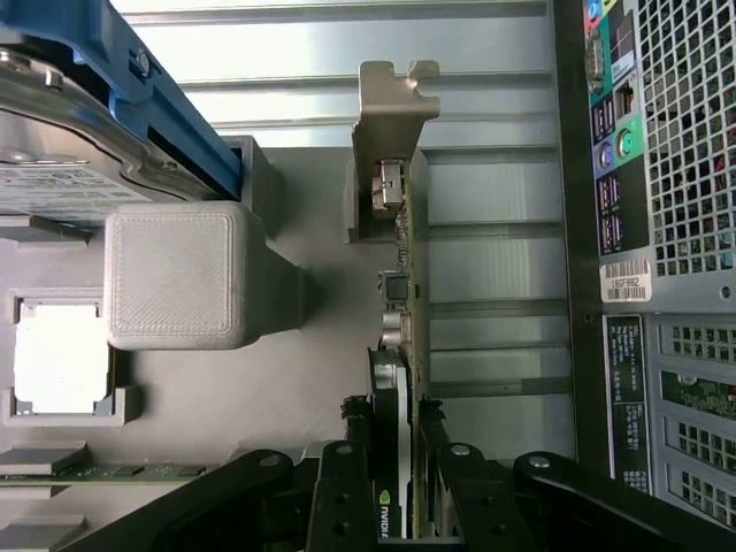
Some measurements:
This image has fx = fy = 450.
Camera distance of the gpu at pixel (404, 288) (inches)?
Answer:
6.0in
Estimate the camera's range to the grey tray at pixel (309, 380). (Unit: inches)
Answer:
8.7in
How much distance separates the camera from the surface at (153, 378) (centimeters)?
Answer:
22.0cm
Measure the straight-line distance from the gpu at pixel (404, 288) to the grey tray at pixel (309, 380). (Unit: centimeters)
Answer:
9.3cm
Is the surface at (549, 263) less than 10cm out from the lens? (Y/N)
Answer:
N
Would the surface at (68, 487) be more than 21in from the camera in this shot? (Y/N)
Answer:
N
